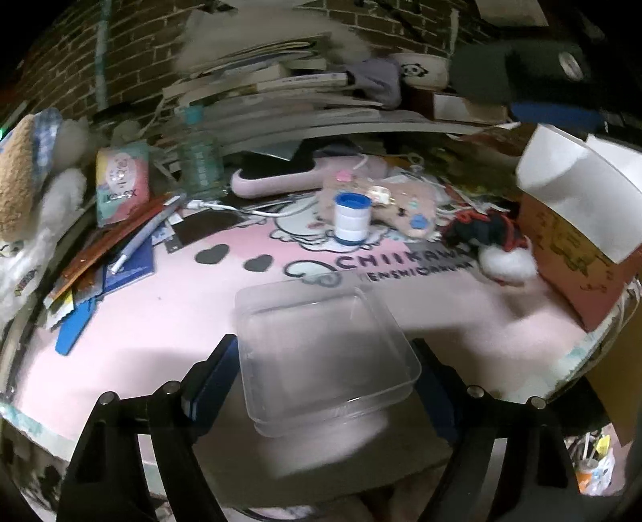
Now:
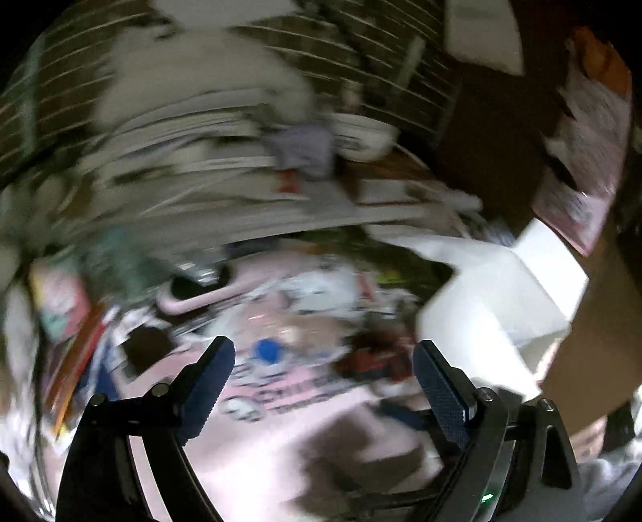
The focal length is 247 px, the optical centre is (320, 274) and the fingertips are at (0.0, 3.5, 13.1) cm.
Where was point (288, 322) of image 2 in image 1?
[376, 185]
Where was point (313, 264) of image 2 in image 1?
[397, 170]
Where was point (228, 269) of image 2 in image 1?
[308, 160]
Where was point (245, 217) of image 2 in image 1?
[326, 115]
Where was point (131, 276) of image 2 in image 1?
[201, 164]
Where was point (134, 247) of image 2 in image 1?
[208, 139]
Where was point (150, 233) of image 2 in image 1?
[227, 131]
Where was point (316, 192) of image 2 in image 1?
[391, 111]
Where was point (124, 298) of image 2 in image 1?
[193, 188]
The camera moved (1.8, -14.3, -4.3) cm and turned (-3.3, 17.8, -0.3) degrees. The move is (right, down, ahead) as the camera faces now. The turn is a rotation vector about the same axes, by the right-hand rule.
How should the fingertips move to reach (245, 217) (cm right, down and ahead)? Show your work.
In image 1: (326, 115)
Lens distortion: too large to triangulate
Depth by eye: about 27.9 cm
Right of the camera: about -9.0 cm
Down from the camera: about -6.7 cm
From the fingertips = (right, down, depth) - fingertips = (-9.0, -6.7, 27.9) - (0.0, 3.5, 13.1) = (-9.0, -10.2, 14.8) cm
Between the fingers? no
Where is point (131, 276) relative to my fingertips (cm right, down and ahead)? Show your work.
In image 1: (201, 164)
Lens distortion: too large to triangulate
Depth by eye: about 22.5 cm
Right of the camera: about -22.0 cm
Down from the camera: about 0.3 cm
From the fingertips = (right, down, depth) - fingertips = (-22.0, 0.3, 22.5) - (0.0, 3.5, 13.1) = (-22.0, -3.2, 9.4) cm
Between the fingers? no
